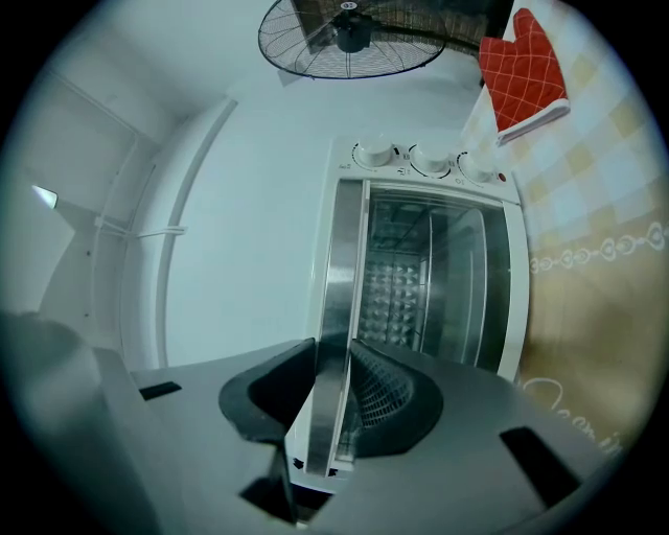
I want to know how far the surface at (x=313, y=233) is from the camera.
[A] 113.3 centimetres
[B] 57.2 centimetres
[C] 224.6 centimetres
[B] 57.2 centimetres
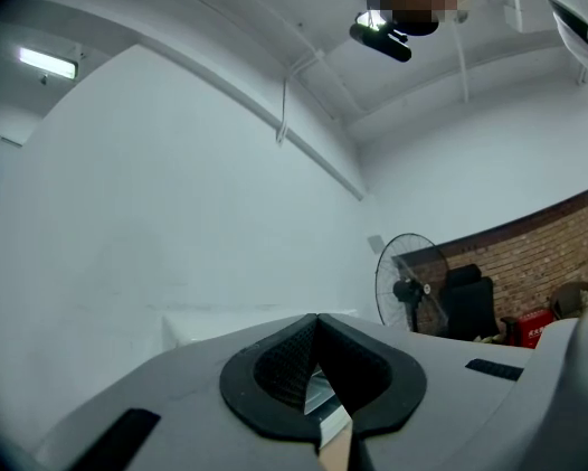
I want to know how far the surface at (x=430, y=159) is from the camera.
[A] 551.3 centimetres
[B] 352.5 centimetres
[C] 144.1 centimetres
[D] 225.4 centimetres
[C] 144.1 centimetres
